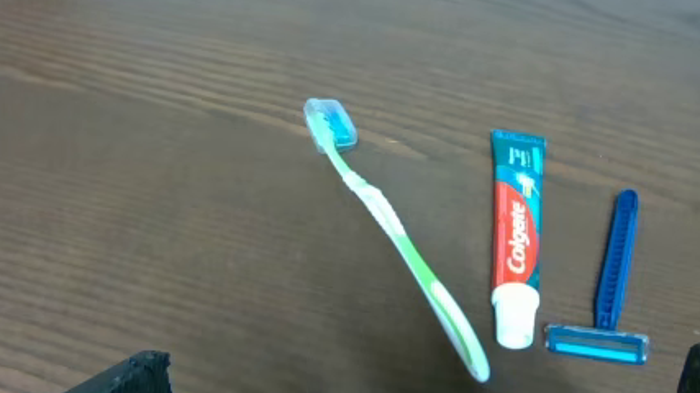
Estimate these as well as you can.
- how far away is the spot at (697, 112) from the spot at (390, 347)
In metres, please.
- 0.288 m
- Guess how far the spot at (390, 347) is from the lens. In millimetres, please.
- 238 mm
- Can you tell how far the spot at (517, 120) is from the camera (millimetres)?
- 344 mm
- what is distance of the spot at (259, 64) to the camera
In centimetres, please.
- 37.8 cm
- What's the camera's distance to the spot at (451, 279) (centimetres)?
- 26.2 cm
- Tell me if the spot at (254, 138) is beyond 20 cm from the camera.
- yes
